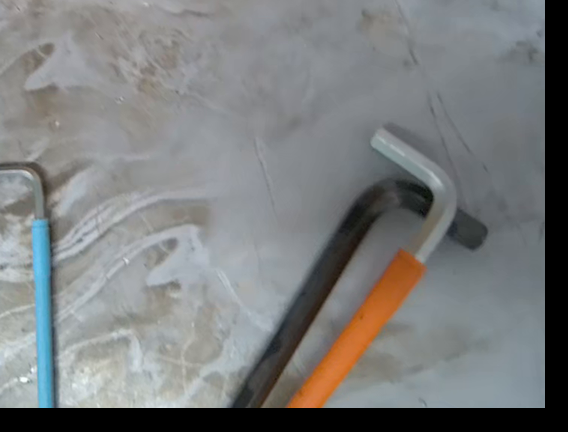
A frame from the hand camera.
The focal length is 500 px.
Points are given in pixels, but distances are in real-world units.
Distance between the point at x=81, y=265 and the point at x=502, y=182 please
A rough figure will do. Around 17 centimeters.
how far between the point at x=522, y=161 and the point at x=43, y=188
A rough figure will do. Just about 19 centimeters.
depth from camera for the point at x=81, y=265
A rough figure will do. It's about 21 centimeters away.
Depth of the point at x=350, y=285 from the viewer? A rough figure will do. Depth: 21 centimeters.
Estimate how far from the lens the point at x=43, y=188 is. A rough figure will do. 20 centimeters or so.
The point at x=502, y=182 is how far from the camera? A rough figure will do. Depth: 22 centimeters.
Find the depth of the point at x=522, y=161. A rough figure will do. It's roughly 22 centimeters from the lens.
